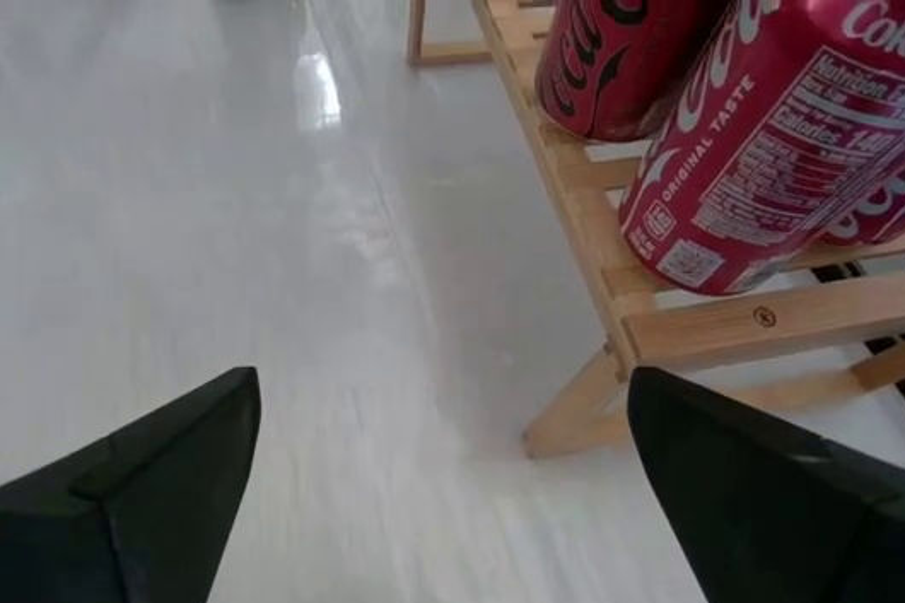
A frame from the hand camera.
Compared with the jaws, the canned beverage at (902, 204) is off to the right.
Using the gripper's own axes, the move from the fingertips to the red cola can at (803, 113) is ten centimetres to the right, five centimetres up and six centimetres forward.
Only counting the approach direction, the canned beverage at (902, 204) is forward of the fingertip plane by eleven centimetres.
